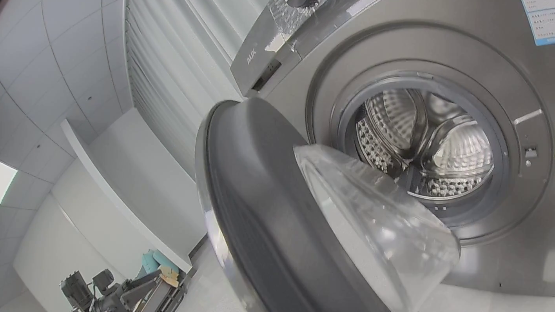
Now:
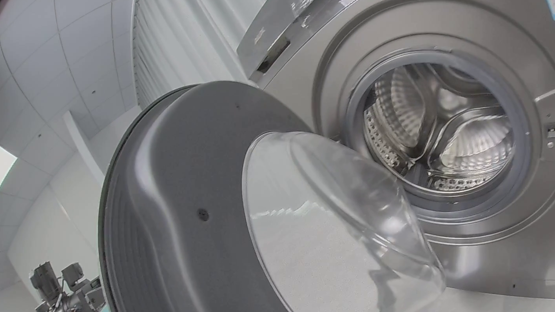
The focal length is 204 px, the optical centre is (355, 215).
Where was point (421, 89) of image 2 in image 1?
[413, 96]
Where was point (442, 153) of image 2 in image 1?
[435, 155]
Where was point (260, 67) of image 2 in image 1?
[254, 86]
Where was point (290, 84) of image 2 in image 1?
[284, 102]
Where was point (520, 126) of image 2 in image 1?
[499, 146]
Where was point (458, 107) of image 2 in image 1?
[449, 112]
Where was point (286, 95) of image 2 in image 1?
[281, 111]
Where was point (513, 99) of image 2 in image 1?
[492, 122]
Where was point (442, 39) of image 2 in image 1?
[424, 65]
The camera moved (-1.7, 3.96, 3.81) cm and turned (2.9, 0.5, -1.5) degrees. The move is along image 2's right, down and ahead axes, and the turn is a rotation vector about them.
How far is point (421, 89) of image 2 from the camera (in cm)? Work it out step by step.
In image 1: (413, 96)
Lens distortion: too large to triangulate
Estimated depth ~ 49.4 cm
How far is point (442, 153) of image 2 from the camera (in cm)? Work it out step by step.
In image 1: (435, 155)
Lens distortion: too large to triangulate
Estimated depth ~ 61.0 cm
